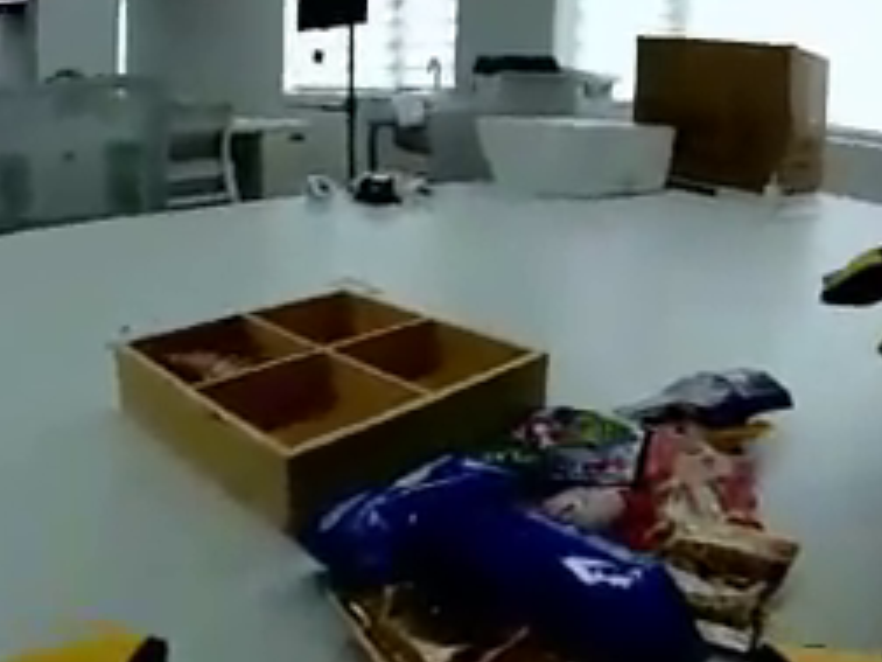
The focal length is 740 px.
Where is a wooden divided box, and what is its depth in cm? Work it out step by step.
Location: (309, 401)
Edges: (168, 446), (538, 354)
Size in pixels = √((538 - 168)² + (446 - 354)²) = 381 px
Physical size ≈ 23.8 cm
Depth = focal length · physical size / size in pixels = 740 · 23.8 / 381 = 46.2 cm
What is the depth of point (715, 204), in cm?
143.7
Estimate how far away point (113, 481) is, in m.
0.370
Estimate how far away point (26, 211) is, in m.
1.257
